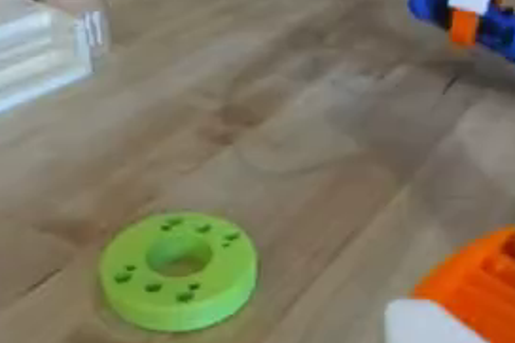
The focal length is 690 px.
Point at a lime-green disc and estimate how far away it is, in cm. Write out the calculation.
Pixel: (178, 262)
Edges: (99, 271), (256, 271)
Size in the image = 256 − 99 = 157 px
True size ≈ 8.9 cm
Distance = focal length × true size ÷ size in the image = 690 × 8.9 ÷ 157 = 39.1 cm
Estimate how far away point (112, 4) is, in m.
0.76
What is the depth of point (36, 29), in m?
0.59
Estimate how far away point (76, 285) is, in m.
0.41
